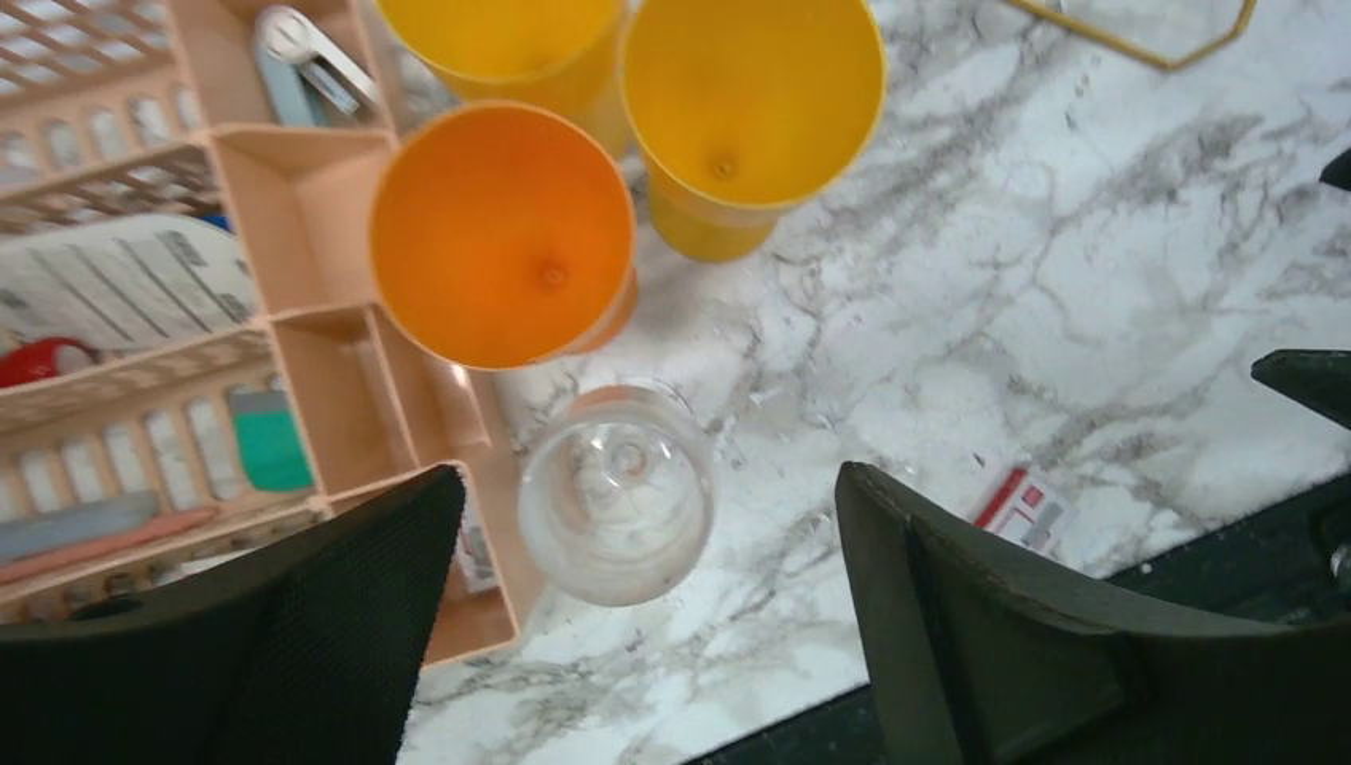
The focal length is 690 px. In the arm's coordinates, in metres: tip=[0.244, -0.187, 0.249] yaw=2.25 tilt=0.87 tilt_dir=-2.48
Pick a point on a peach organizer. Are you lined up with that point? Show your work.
Peach organizer: at (120, 64)
Where the gripper would land if lowered vertically: (651, 452)
Offset right in the image ≈ -0.274 m
Offset up in the image ≈ 0.185 m
Image right, in the arm's axes = (cos(yaw), sin(yaw)) = (cos(2.25), sin(2.25)) = (-0.628, 0.778)
Image up, in the arm's axes = (-sin(yaw), cos(yaw)) = (-0.778, -0.628)
Move = offset right · image right + offset up · image up = -0.274 · (-0.628, 0.778) + 0.185 · (-0.778, -0.628) = (0.028, -0.329) m
Goal = tip + move = (0.244, -0.187) + (0.028, -0.329) = (0.272, -0.516) m
Length of the move = √(0.028² + (-0.329)²) = 0.330 m
Lined up (within 0.02 m)? 0.330 ≥ 0.02, so no
